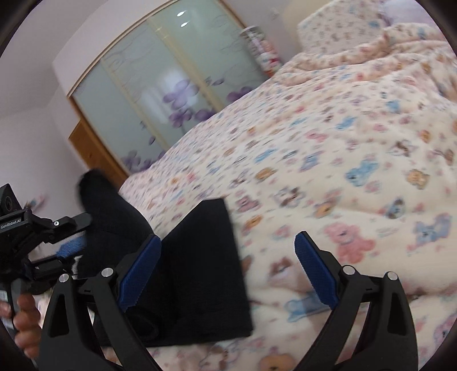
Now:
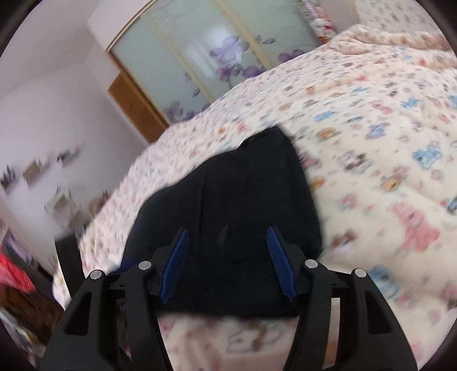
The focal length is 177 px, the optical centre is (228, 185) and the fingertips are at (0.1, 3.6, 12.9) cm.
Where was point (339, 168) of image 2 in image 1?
[275, 205]
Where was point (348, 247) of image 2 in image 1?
[285, 273]
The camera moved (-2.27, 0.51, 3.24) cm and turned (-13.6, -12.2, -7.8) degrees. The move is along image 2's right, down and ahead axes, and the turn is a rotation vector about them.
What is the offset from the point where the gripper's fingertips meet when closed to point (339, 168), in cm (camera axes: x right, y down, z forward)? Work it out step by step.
Match in image 1: (275, 205)
Lens distortion: too large to triangulate
Depth by eye ~ 17.7 cm
Right of the camera ~ 13.0 cm
Down from the camera ~ -2.0 cm
Offset = (right, down, depth) - fingertips = (13.0, -2.0, 17.7) - (0.1, 3.6, 12.9) = (12.9, -5.6, 4.8) cm
Between the fingers? no
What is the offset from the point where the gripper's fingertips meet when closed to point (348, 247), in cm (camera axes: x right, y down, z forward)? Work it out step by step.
Match in image 1: (285, 273)
Lens distortion: too large to triangulate
Depth by eye ~ 11.0 cm
Right of the camera ~ 9.5 cm
Down from the camera ~ 4.9 cm
Offset = (right, down, depth) - fingertips = (9.5, 4.9, 11.0) - (0.1, 3.6, 12.9) = (9.4, 1.3, -1.9) cm
Between the fingers? no
